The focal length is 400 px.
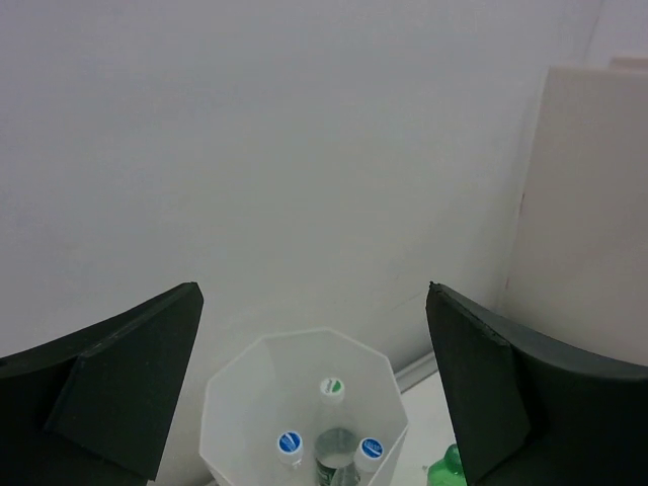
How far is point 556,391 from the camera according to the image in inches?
2.61

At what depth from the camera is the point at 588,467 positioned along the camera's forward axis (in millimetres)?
63

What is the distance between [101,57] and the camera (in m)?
0.356

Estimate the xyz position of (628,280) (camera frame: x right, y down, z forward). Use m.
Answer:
(0.541, 0.068, 0.708)

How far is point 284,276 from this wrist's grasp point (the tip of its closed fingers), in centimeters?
43.1

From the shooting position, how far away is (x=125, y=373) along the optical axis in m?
0.095

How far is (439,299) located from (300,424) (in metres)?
0.511

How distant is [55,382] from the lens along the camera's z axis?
0.071 meters

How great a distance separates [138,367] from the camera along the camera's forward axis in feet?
0.335

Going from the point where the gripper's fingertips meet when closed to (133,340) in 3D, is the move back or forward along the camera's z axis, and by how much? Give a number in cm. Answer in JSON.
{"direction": "back", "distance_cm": 5.0}

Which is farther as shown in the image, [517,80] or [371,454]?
[517,80]

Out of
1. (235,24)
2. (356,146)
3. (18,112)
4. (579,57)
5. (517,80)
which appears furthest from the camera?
(579,57)

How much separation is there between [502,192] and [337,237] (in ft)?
1.260

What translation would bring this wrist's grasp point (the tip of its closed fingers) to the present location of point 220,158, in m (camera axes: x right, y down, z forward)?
(-0.116, -0.116, 0.304)

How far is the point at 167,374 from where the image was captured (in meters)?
0.120

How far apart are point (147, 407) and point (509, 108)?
2.425ft

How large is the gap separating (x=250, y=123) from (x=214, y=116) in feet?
0.140

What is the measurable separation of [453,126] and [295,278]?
1.140 ft

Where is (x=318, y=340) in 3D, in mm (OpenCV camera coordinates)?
(-12, 126, 516)

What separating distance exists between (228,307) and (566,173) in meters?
0.648

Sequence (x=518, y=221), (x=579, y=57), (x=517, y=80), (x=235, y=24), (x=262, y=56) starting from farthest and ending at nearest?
(x=518, y=221) > (x=579, y=57) > (x=517, y=80) > (x=262, y=56) > (x=235, y=24)

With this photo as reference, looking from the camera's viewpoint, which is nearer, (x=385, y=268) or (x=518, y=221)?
(x=385, y=268)

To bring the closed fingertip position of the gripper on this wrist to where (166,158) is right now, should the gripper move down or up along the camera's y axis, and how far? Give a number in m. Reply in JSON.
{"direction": "up", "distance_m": 0.109}

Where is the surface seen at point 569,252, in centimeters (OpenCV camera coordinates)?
(47.9, 1.8, 78.1)

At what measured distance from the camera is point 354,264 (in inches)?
25.25

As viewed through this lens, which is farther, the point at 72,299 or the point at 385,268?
the point at 385,268

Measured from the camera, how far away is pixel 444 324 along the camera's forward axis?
12.7 cm
